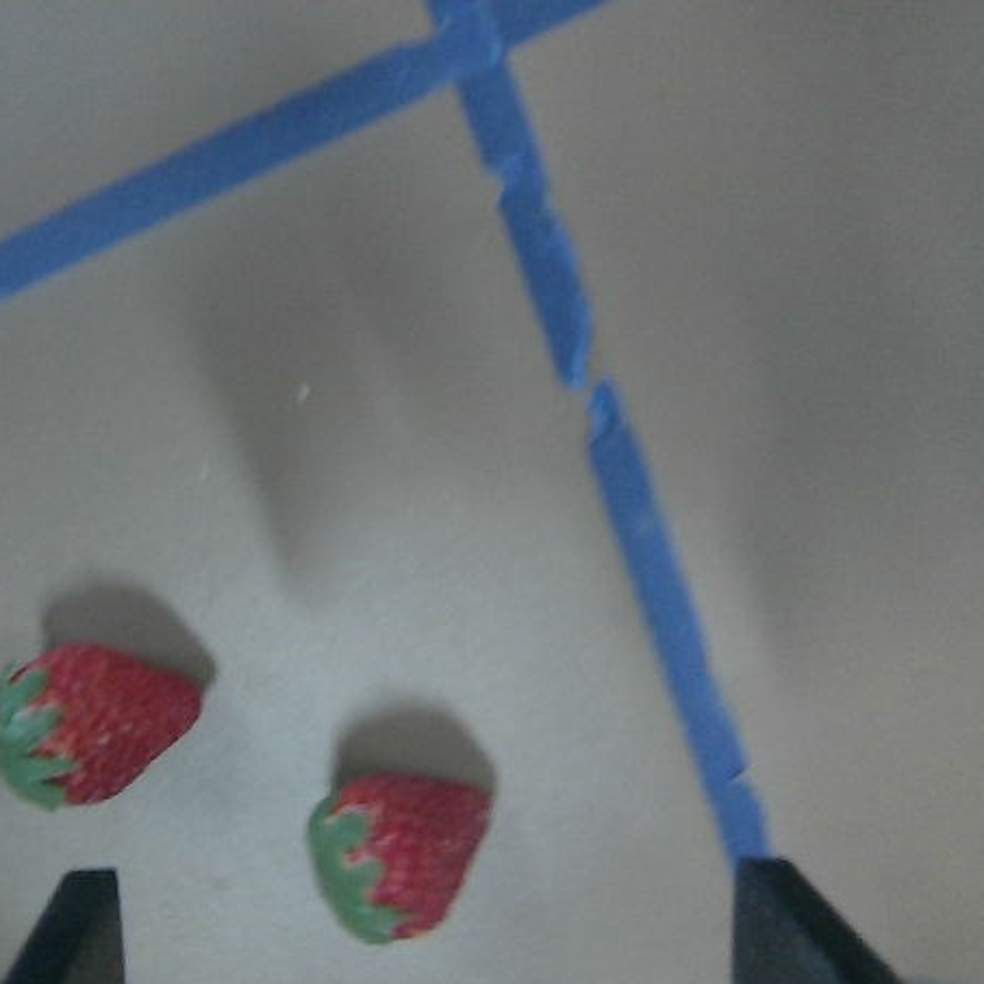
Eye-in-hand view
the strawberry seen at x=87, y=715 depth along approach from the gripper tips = 3.0 cm
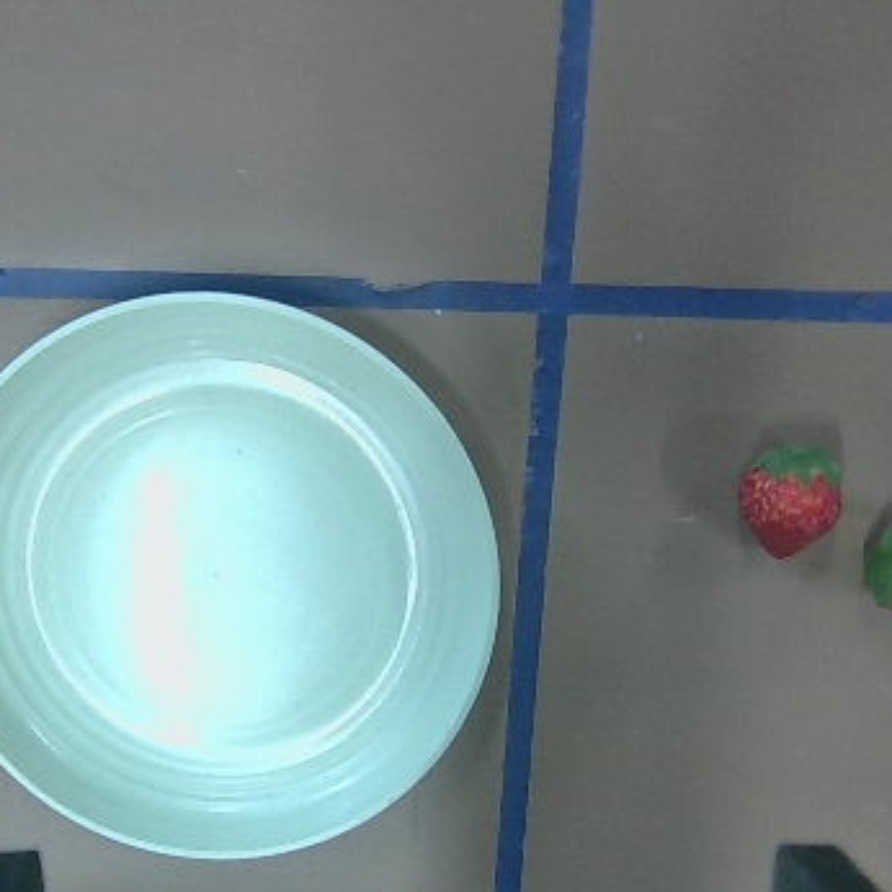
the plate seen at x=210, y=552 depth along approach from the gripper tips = 26.8 cm
